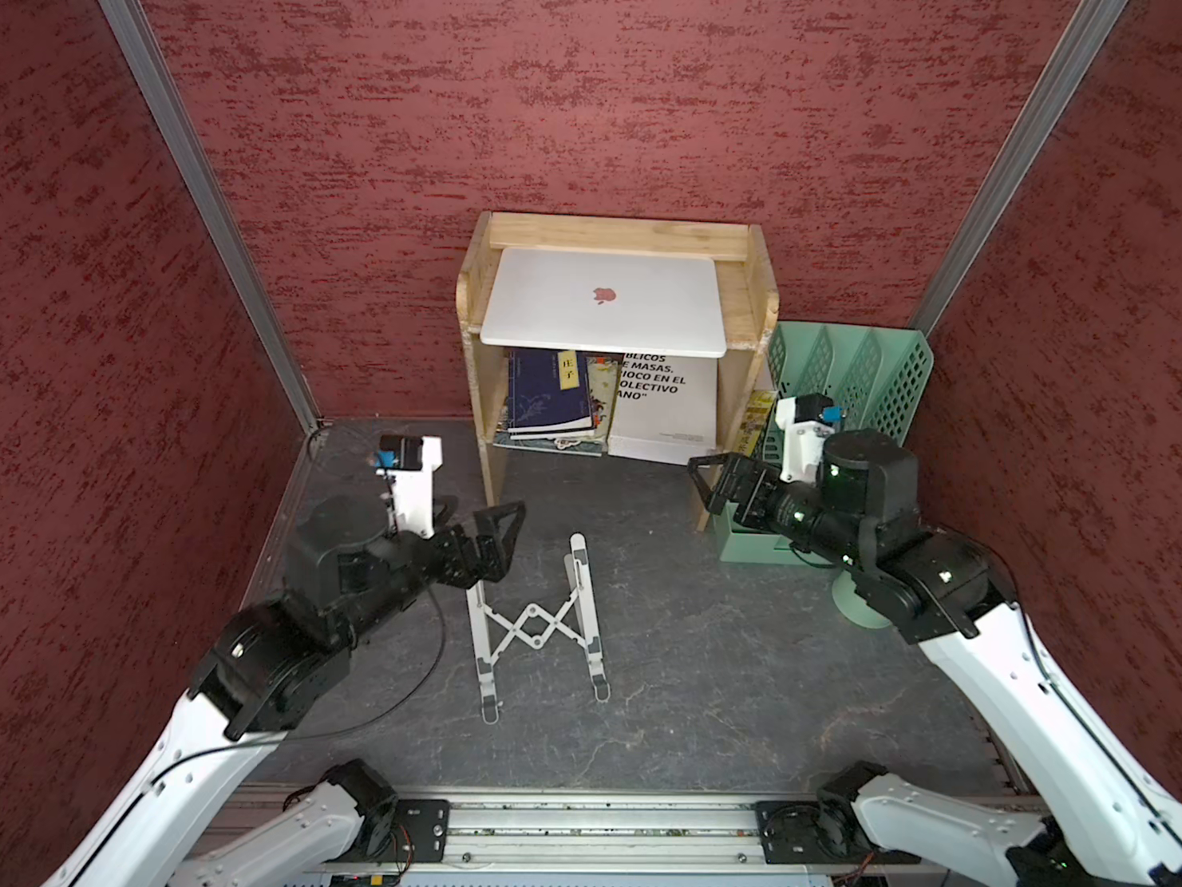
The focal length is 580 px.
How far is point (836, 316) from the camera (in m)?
1.070
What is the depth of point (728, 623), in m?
0.947
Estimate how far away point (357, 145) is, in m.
0.838
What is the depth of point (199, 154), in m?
0.841
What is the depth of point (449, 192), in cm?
89.3
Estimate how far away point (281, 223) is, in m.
0.933
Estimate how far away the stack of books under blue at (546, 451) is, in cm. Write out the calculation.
Physical span ≈ 17.2 cm
Edges: (492, 444), (601, 458)
Span in pixels = √((601 - 492)² + (458 - 444)²) = 110 px
Depth = focal length × physical span / span in pixels = 580 × 17.2 / 110 = 90.7 cm
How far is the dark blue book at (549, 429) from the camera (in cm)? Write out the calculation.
Physical span ≈ 13.0 cm
Edges: (507, 433), (591, 425)
Span in pixels = √((591 - 507)² + (433 - 425)²) = 84 px
Depth = focal length × physical span / span in pixels = 580 × 13.0 / 84 = 89.8 cm
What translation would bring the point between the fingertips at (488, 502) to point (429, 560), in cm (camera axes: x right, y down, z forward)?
-4.0, 4.7, -9.9
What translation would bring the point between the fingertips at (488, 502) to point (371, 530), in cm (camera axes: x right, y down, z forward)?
-6.0, 1.1, -19.5
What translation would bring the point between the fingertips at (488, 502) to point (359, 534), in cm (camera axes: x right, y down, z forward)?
-6.7, 1.3, -19.9
